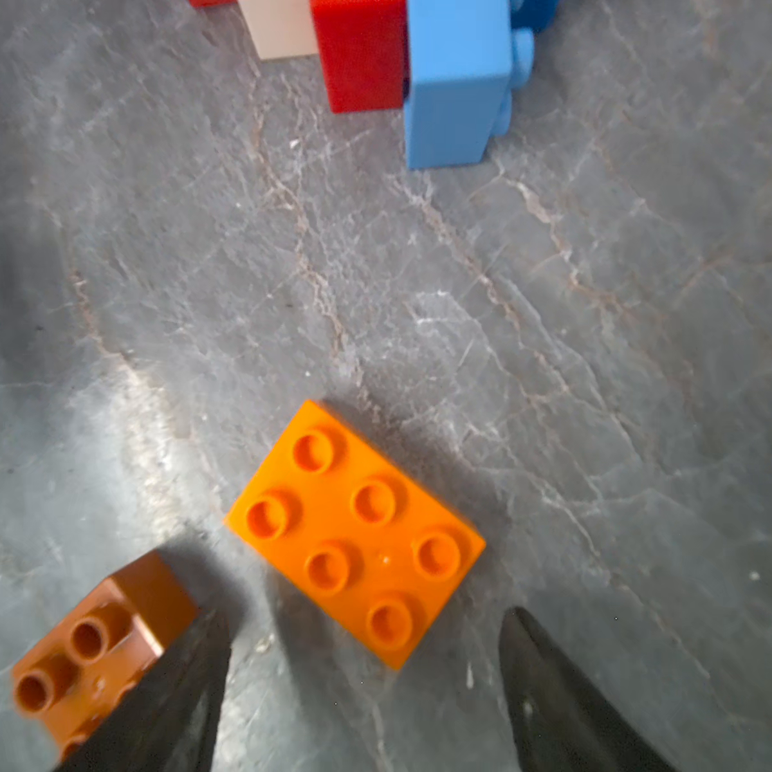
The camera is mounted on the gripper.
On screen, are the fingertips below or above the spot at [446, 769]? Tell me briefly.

In the 2D image, the fingertips are above the spot at [446, 769].

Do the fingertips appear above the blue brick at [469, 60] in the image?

No.

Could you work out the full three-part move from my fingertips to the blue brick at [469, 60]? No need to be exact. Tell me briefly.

Roughly 20 mm to the right, 103 mm up and 37 mm forward.

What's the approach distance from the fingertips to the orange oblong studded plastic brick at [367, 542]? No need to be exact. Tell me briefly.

About 6 mm.

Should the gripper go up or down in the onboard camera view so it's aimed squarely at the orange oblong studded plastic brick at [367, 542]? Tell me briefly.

Move the hand up.

